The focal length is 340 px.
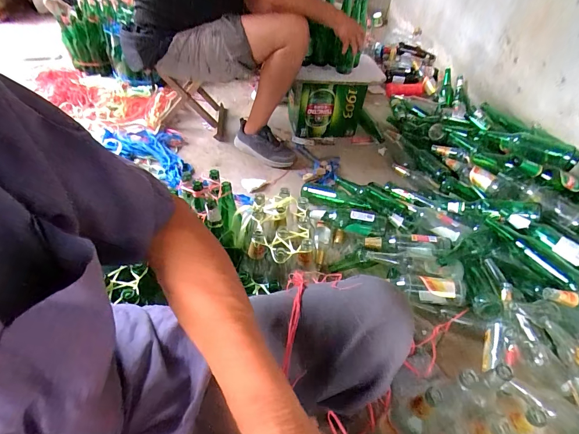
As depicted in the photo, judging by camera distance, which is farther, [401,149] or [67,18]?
[67,18]

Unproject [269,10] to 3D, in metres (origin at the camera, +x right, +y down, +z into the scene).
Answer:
(-0.061, -0.643, 1.051)

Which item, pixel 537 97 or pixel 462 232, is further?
pixel 537 97

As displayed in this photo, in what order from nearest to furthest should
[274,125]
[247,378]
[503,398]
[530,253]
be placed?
[247,378] → [503,398] → [530,253] → [274,125]

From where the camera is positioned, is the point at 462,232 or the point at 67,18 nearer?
the point at 462,232

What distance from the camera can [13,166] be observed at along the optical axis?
220 mm

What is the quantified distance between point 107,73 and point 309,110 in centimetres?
100.5

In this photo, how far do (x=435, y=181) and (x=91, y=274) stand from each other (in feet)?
3.89

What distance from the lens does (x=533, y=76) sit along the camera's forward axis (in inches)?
46.09

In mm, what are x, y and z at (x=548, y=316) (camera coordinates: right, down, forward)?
(621, 238, 790)

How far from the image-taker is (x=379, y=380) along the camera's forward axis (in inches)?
16.18

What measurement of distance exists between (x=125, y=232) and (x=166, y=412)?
0.636 feet

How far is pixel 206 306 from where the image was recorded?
0.32m

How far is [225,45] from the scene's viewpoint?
3.418 feet

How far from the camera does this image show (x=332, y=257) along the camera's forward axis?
1028 mm

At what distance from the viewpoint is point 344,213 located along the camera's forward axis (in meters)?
1.08

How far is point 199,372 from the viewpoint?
0.38 meters

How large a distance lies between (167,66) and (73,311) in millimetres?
1137

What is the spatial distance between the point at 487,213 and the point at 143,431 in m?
0.98

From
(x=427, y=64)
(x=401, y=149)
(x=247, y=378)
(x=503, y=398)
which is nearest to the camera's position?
(x=247, y=378)

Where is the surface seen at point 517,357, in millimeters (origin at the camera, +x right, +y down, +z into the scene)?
(508, 313, 736)

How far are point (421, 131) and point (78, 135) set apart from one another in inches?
54.90

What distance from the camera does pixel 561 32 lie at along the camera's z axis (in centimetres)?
103.1
